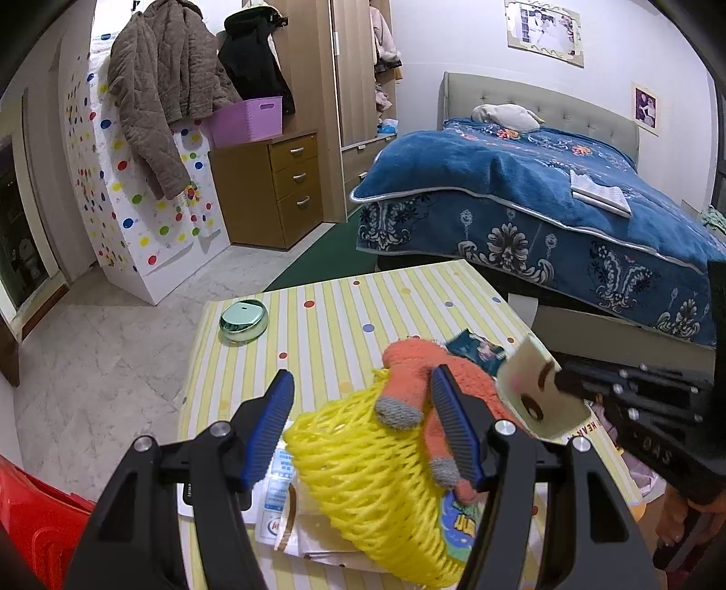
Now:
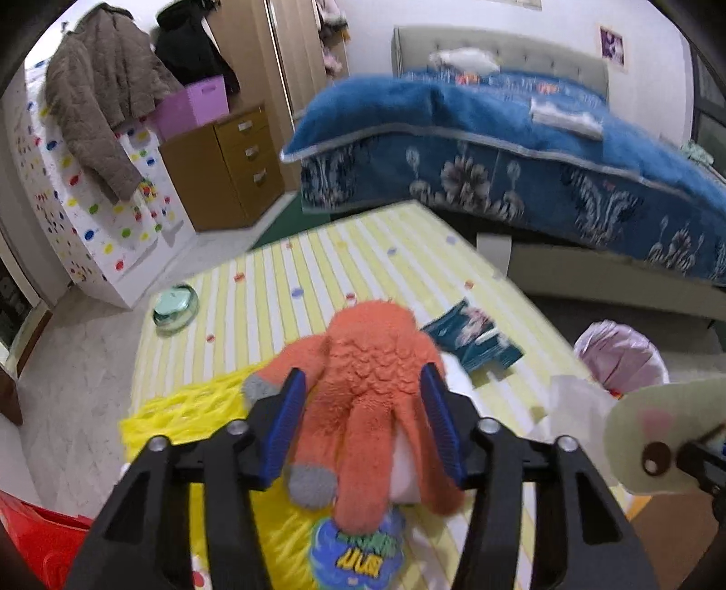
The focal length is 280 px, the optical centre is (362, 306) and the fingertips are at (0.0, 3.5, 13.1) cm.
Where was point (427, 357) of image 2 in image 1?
[493, 394]
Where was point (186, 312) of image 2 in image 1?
[257, 326]
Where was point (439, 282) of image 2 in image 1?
[488, 334]
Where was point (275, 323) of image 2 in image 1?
[349, 352]
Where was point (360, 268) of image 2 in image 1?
[423, 314]
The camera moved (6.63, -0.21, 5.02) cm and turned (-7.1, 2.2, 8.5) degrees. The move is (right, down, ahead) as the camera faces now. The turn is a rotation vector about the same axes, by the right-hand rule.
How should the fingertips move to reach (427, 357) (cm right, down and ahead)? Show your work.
Match in image 1: (493, 394)
Lens distortion: too large to triangulate
Depth by eye ≈ 14.0 cm
Right of the camera ≈ 3.4 cm
Down from the camera ≈ 2.6 cm
Offset = (right, down, depth) - fingertips = (3.4, 2.6, 14.0) - (0.0, 3.5, 13.1) = (3.4, -0.9, 0.9) cm
If I closed now, would that point be between the fingertips? maybe
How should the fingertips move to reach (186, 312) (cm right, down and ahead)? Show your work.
Match in image 1: (257, 326)
Lens distortion: too large to triangulate
Depth by eye ≈ 29.0 cm
Right of the camera ≈ -21.2 cm
Down from the camera ≈ 0.6 cm
Offset = (right, down, depth) - fingertips = (-21.2, 0.6, 29.0) - (0.0, 3.5, 13.1) = (-21.2, -2.9, 15.9) cm
If I closed now, would that point be between the fingertips? no
